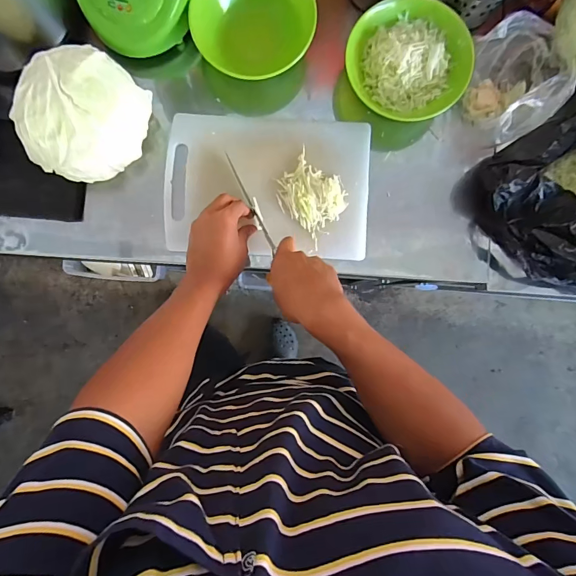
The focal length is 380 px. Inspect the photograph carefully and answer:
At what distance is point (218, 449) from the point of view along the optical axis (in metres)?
0.321

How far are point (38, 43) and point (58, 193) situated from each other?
21.3 cm

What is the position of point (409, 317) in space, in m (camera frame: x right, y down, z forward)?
(0.423, 0.104, 1.384)

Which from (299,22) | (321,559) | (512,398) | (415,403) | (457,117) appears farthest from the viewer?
(512,398)

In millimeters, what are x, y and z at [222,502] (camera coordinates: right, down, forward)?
(-44, 140, 244)

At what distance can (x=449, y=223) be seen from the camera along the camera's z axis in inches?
23.90

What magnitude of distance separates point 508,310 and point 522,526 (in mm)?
1216

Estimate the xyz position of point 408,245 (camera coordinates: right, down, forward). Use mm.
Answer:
(181, -65, 599)

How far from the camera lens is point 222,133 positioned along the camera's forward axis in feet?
1.872

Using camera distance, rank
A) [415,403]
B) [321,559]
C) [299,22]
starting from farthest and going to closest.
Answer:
[299,22]
[415,403]
[321,559]

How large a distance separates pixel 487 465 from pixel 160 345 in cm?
32.2

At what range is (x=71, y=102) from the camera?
47.2 centimetres

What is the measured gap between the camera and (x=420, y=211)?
23.81 inches

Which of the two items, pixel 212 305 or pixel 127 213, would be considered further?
pixel 127 213

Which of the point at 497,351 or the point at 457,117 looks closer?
the point at 457,117

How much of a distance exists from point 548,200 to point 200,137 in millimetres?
498

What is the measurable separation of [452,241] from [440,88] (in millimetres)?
218

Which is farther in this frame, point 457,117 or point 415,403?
point 457,117

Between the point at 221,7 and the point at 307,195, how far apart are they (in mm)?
278

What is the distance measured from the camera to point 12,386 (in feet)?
4.138

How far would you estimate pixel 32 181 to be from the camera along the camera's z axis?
0.545 meters

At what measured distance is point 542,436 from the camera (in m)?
1.389

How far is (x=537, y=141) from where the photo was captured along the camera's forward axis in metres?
0.552
